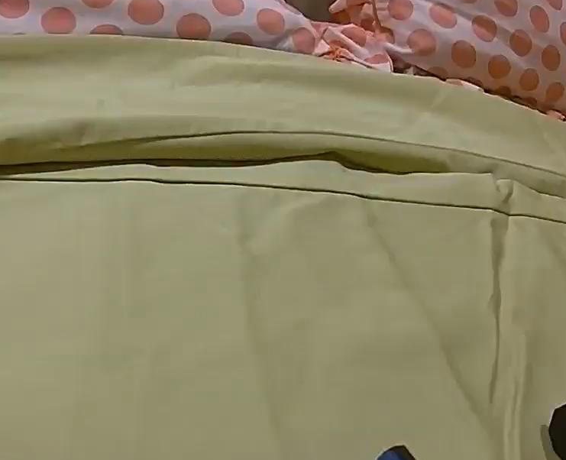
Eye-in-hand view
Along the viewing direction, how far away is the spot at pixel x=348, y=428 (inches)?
4.8
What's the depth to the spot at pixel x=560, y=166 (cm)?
32.6
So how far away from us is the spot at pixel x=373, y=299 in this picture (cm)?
16.4
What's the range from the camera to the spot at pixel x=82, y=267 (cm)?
15.6
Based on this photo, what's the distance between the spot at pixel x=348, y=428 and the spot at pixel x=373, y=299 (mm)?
54
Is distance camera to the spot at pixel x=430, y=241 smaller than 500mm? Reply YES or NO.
YES
